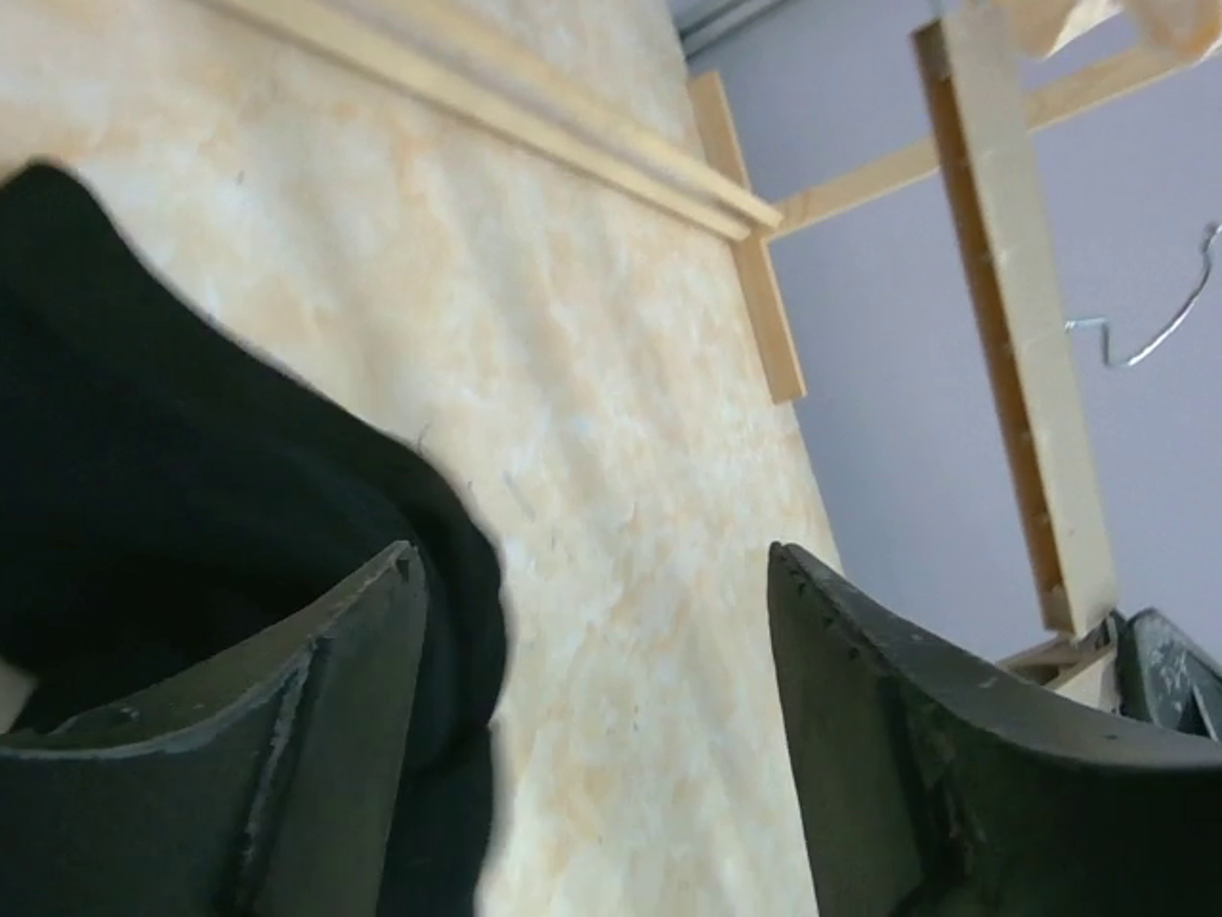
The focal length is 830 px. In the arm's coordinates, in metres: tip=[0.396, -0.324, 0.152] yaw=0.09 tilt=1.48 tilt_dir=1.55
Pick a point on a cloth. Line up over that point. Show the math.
Cloth: at (128, 495)
Going straight down, the gripper lands at: (212, 693)
Error right in the image ≈ -0.043 m
Error up in the image ≈ 0.034 m
Image right, in the arm's axes = (cos(yaw), sin(yaw)) = (cos(0.09), sin(0.09)) = (0.996, 0.090)
Image up, in the arm's axes = (-sin(yaw), cos(yaw)) = (-0.090, 0.996)
Move = error right * image right + error up * image up = -0.043 * (0.996, 0.090) + 0.034 * (-0.090, 0.996) = (-0.046, 0.030) m
New position = tip + move = (0.396, -0.324) + (-0.046, 0.030) = (0.350, -0.294) m
Length of the move = sqrt((-0.046)^2 + 0.030^2) = 0.055 m
Lined up before moving (within 0.02 m)? 0.055 >= 0.02, so no
